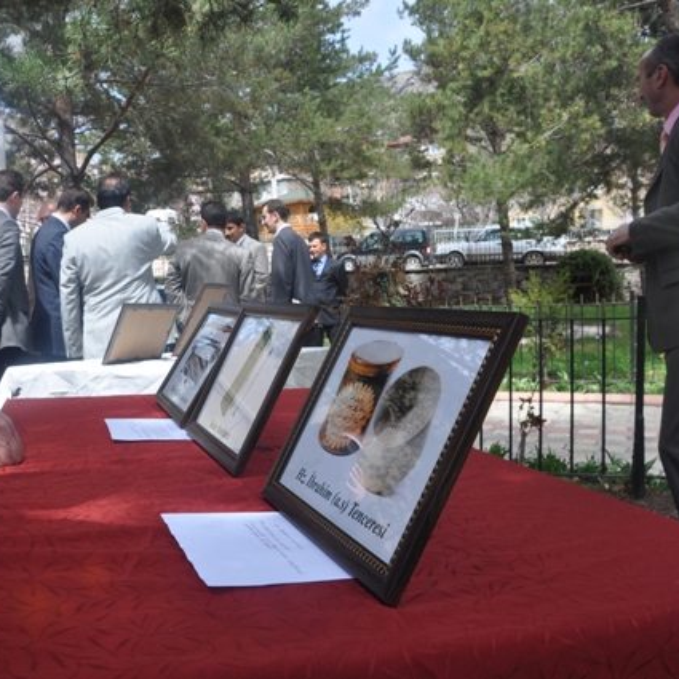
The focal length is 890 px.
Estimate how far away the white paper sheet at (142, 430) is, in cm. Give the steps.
Endpoints: (108, 430), (185, 430)
Real size ≈ 19.1 cm
Size in pixels = 185 − 108 = 77 px
Depth = focal length × real size / size in pixels = 890 × 19.1 / 77 = 220.8 cm
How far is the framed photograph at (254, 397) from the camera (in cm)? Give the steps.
Endpoints: (308, 304), (228, 473)
Real size ≈ 38.7 cm
Size in pixels = √((308 − 228)² + (473 − 304)²) = 187 px
Depth = focal length × real size / size in pixels = 890 × 38.7 / 187 = 184.2 cm
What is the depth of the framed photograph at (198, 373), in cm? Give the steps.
Endpoints: (223, 304), (168, 415)
Real size ≈ 33.2 cm
Size in pixels = √((223 − 168)² + (415 − 304)²) = 124 px
Depth = focal length × real size / size in pixels = 890 × 33.2 / 124 = 238.3 cm
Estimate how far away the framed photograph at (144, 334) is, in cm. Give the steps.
Endpoints: (102, 363), (176, 308)
Real size ≈ 41.5 cm
Size in pixels = √((176 − 102)² + (363 − 308)²) = 92 px
Depth = focal length × real size / size in pixels = 890 × 41.5 / 92 = 401.5 cm
